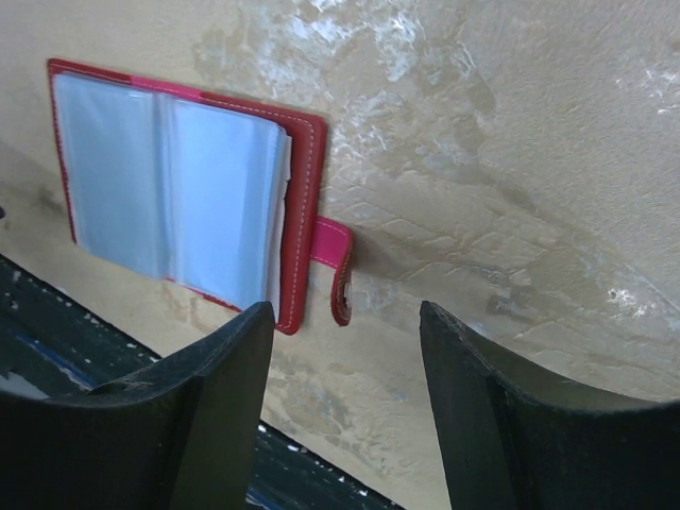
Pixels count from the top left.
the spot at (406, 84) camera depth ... 147 mm
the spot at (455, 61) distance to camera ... 138 mm
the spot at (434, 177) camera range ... 155 mm
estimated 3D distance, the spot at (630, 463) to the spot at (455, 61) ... 129 mm
